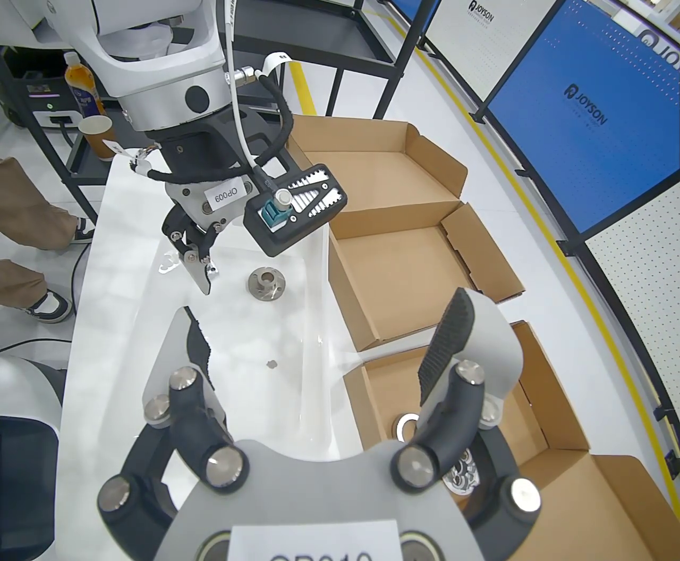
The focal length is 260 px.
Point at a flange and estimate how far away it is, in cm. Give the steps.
Pixel: (267, 282)
Endpoints: (247, 284), (285, 284)
Span in the image = 285 - 247 = 38 px
Physical span ~ 5.4 cm
Distance = focal length * physical span / span in the image = 260 * 5.4 / 38 = 36.9 cm
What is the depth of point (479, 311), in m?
0.09
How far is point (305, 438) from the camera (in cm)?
31.1
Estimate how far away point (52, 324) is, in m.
0.83
